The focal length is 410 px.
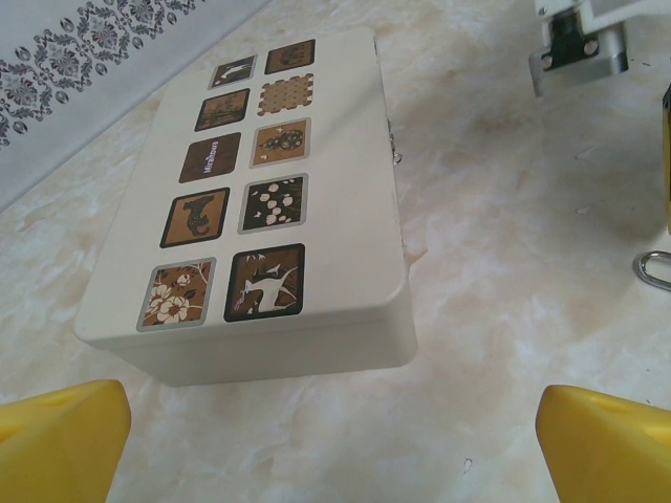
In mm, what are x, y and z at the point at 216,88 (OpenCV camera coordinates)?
(-87, -129, 319)

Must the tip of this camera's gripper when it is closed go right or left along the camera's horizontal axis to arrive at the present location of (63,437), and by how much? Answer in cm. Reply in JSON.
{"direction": "left", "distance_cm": 4.8}

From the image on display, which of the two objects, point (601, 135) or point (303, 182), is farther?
point (601, 135)

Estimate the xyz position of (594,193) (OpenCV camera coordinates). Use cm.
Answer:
(18.0, -4.2, 27.6)

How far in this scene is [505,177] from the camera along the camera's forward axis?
303 mm

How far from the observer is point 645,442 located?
6.6 centimetres

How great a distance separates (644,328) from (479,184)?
0.454ft

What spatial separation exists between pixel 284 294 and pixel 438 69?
0.31 metres

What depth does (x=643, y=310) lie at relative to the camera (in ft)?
0.74

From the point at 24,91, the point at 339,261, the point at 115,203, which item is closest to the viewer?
the point at 339,261

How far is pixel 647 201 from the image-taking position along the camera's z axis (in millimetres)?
262

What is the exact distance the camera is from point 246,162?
0.26m

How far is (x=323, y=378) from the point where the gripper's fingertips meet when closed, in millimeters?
165

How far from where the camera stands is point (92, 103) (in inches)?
20.61

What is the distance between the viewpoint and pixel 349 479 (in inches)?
8.56

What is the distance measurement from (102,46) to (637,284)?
603mm

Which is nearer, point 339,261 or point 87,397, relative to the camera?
point 87,397

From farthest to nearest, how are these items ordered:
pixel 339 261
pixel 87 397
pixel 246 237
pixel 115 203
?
pixel 115 203 > pixel 246 237 > pixel 339 261 > pixel 87 397

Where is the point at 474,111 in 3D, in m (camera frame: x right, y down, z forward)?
(0.125, -0.123, 0.352)

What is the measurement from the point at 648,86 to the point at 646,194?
0.11 metres

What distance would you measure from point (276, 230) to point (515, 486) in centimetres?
17.2

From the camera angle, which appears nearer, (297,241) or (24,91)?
(297,241)

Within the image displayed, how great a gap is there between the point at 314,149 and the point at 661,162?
0.23 m

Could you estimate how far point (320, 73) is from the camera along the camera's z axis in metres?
0.29

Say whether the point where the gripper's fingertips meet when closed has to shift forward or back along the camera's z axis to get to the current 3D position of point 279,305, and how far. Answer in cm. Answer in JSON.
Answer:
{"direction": "forward", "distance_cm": 9.7}

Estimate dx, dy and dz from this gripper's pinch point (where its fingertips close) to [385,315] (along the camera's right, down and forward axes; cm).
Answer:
(2.5, -0.7, 9.4)

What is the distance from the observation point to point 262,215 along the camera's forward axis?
0.23 metres
